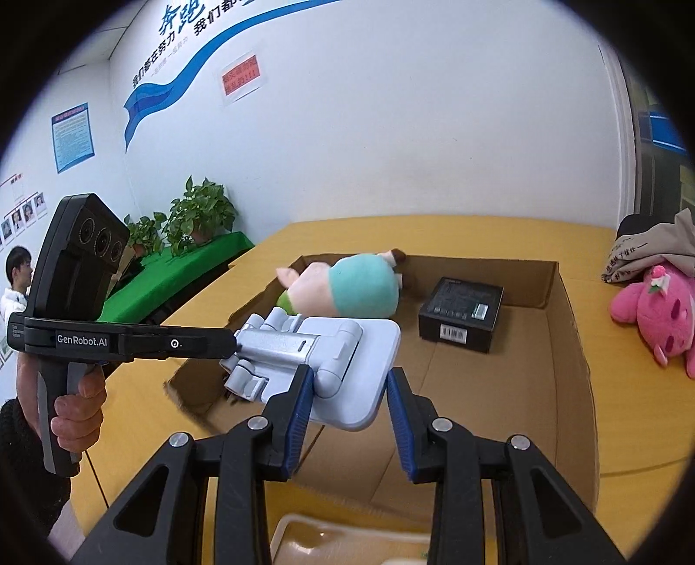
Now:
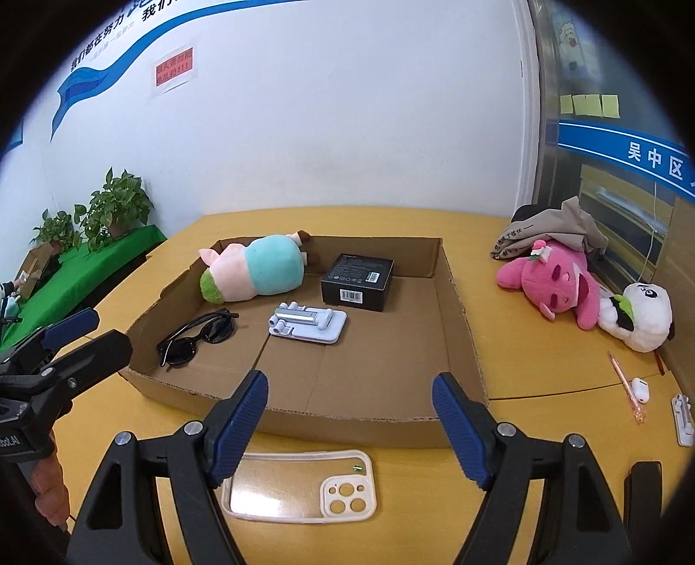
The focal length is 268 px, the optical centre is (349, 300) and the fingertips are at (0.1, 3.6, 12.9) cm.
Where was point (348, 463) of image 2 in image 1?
[417, 547]
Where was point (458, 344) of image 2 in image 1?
[572, 402]
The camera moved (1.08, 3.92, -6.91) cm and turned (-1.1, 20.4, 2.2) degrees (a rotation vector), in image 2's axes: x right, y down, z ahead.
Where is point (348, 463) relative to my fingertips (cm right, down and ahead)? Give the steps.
Same point in image 1: (417, 547)
Lens distortion: too large to triangulate
Depth by eye ~ 23.2 cm
Right of the camera ~ -0.1 cm
Down from the camera ~ 16.2 cm
Offset = (right, down, depth) - fingertips = (-0.1, 16.2, 23.2) - (0.1, 3.6, 12.9) = (-0.2, 12.6, 10.3) cm
Is that point where the fingertips would close? no
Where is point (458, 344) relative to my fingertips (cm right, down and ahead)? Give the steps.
Same point in image 1: (572, 402)
Lens distortion: too large to triangulate
Depth by eye ~ 29.4 cm
Right of the camera ~ 12.9 cm
Down from the camera ~ 5.2 cm
Offset = (right, down, depth) - fingertips = (12.9, 5.2, 29.4) - (0.1, 3.6, 12.9) = (12.8, 1.6, 16.5) cm
Is that point where the fingertips would close? no
